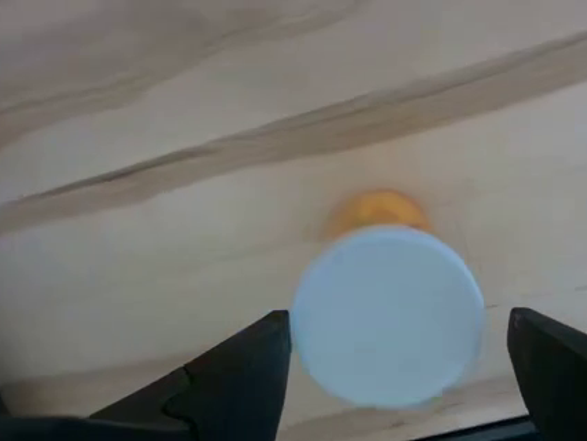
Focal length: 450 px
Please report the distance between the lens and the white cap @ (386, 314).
roughly 0.098 m

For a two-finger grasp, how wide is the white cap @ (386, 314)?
roughly 0.043 m

